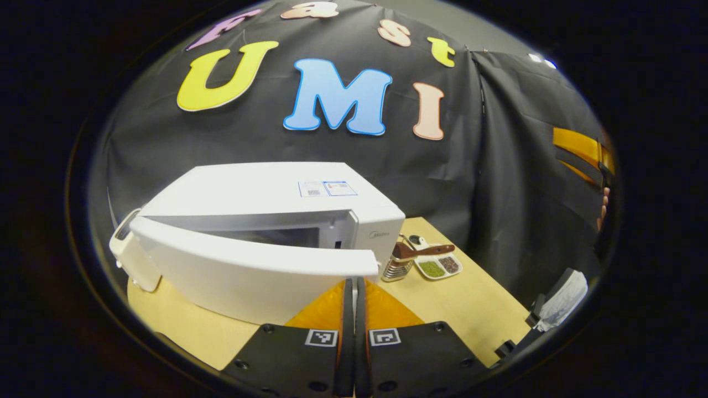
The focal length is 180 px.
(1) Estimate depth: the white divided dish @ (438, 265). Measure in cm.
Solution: 46.8 centimetres
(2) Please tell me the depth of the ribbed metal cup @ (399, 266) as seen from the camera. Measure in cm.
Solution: 39.1 centimetres
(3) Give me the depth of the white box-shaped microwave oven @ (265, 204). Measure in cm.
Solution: 21.4 centimetres
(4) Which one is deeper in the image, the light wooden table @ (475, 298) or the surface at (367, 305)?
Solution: the light wooden table @ (475, 298)
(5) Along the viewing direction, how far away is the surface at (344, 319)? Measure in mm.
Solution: 80 millimetres
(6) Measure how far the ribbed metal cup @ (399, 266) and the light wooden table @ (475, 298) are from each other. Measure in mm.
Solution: 292 millimetres
